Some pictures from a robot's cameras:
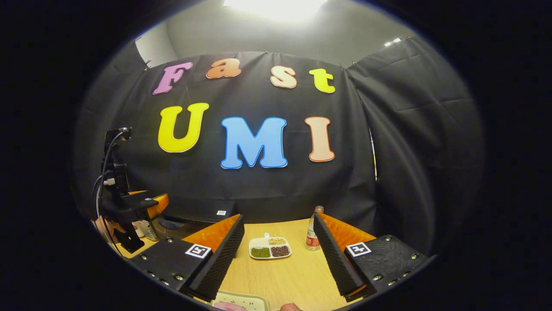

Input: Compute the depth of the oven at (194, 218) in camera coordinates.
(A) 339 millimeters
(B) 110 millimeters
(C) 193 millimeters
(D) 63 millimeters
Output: A
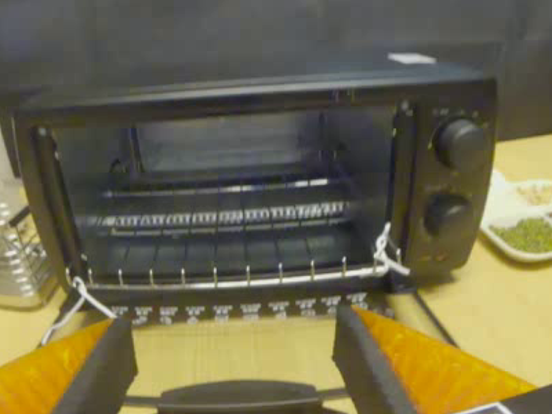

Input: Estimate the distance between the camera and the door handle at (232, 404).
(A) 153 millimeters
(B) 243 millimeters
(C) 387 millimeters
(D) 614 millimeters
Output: B
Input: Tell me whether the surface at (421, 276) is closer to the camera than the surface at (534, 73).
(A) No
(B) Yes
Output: B
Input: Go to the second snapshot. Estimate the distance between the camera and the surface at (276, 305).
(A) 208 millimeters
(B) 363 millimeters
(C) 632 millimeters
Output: B
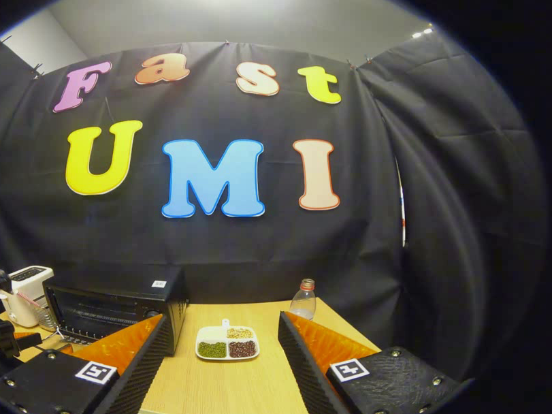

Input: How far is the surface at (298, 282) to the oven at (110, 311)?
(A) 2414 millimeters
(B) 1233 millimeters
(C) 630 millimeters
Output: C
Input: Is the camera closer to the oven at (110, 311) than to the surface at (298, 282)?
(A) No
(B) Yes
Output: B
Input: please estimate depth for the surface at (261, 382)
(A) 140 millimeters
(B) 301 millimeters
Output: B
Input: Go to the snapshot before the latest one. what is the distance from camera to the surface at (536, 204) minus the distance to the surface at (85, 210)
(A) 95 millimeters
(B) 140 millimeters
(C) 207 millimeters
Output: A
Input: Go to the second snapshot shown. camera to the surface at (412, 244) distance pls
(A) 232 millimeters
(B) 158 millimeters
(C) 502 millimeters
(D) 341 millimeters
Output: D
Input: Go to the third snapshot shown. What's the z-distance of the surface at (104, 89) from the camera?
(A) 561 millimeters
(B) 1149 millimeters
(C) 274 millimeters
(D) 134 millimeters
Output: A
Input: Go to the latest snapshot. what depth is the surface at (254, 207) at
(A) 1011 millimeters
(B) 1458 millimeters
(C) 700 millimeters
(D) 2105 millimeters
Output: C
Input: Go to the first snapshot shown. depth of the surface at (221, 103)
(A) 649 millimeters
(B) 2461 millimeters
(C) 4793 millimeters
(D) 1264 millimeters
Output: A
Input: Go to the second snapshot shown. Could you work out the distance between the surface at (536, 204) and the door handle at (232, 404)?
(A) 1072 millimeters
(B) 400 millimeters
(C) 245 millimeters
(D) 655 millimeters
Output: B
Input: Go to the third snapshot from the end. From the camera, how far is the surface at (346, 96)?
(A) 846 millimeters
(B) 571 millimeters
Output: A
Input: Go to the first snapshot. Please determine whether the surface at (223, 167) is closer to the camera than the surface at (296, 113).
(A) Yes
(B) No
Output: A
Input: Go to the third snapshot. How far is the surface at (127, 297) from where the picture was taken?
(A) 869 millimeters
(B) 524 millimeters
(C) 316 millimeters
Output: C
